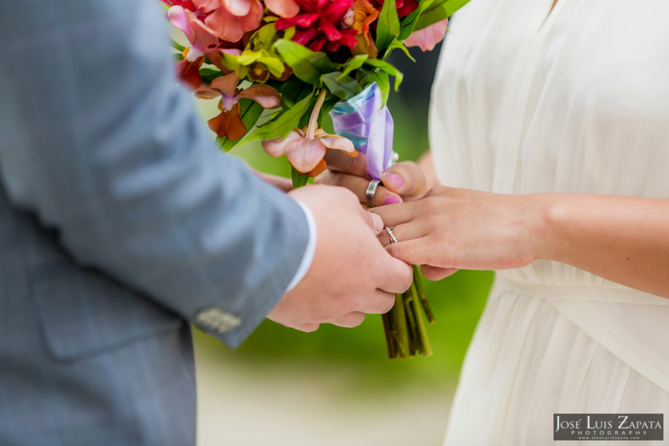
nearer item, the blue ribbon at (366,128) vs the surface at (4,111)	the surface at (4,111)
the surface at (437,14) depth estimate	678 mm
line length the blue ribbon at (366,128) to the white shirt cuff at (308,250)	186 mm
